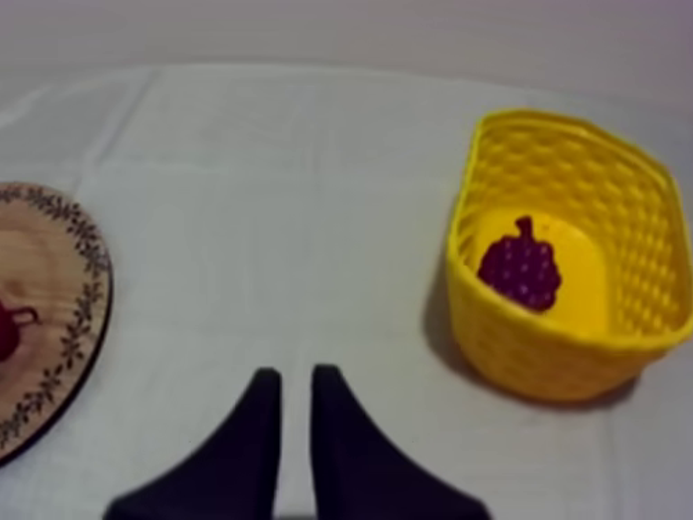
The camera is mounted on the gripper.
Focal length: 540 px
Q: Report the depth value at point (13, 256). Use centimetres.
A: 40.0 centimetres
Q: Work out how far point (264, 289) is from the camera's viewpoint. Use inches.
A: 15.9 inches
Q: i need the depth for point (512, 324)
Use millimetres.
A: 285 millimetres
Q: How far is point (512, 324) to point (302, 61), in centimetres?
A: 45.1 centimetres
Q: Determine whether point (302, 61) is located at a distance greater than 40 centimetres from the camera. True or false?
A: true
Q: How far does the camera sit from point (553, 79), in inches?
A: 24.3 inches
